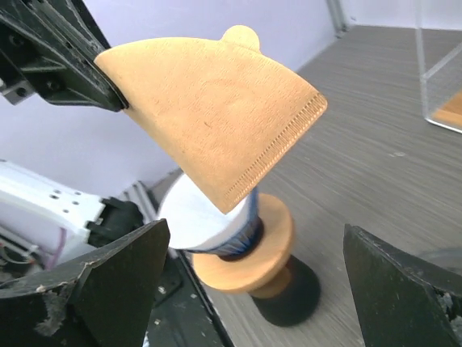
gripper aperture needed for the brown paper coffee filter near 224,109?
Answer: Approximately 0.083m.
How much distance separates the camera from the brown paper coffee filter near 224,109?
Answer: Approximately 0.158m.
